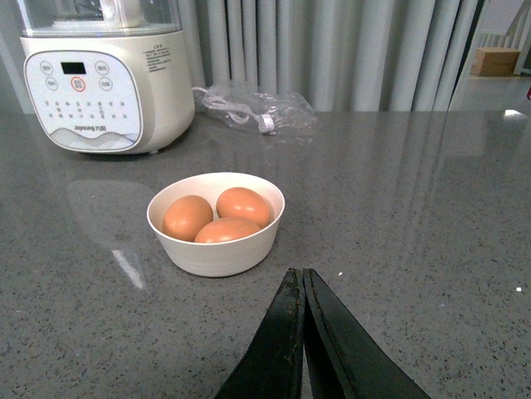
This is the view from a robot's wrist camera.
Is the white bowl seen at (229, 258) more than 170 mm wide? no
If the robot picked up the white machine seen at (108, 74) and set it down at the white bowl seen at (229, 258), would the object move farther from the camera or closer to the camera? closer
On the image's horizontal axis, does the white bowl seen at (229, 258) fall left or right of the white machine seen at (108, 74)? right
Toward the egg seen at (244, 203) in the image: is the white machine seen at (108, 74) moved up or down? down
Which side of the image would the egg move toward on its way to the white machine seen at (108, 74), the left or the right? left
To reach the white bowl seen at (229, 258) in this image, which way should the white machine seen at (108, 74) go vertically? down
